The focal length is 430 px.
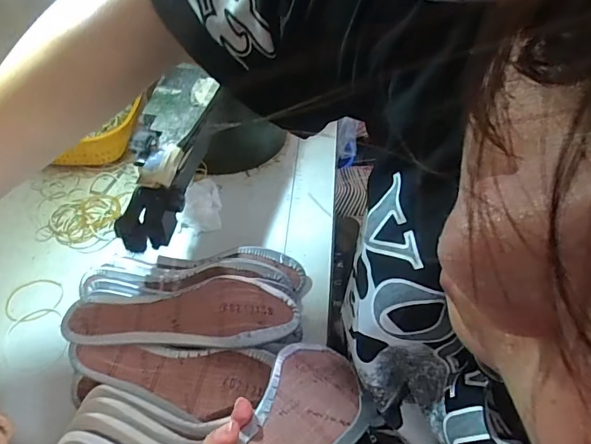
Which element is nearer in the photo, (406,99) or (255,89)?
(406,99)

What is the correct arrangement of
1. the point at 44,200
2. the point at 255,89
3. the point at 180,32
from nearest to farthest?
the point at 180,32 < the point at 255,89 < the point at 44,200

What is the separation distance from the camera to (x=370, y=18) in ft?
0.71

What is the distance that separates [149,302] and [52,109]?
22.0cm

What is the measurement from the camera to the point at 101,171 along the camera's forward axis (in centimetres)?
63.5

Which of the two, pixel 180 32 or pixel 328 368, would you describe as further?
pixel 328 368

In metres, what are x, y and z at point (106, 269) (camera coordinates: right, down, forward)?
(-0.226, 0.057, 0.494)

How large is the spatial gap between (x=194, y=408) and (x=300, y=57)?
0.32m

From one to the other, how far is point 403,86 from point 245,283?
290 mm

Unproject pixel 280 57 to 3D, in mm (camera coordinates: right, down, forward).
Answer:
(-10, -101, 259)

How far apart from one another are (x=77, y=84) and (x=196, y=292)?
233 millimetres

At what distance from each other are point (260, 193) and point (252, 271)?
18.5cm

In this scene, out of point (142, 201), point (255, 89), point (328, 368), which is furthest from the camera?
point (142, 201)

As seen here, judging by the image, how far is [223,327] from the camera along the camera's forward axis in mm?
411

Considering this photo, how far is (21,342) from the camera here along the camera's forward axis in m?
0.46

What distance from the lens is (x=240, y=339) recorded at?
0.41 m

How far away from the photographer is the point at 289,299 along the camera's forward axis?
47.2cm

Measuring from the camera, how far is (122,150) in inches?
24.44

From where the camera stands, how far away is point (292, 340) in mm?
465

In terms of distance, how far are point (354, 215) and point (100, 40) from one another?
3.327ft

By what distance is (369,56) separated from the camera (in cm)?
22.8

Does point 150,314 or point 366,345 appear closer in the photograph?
point 366,345

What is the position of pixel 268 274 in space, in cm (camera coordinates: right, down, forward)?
(-3.3, 6.1, 49.8)
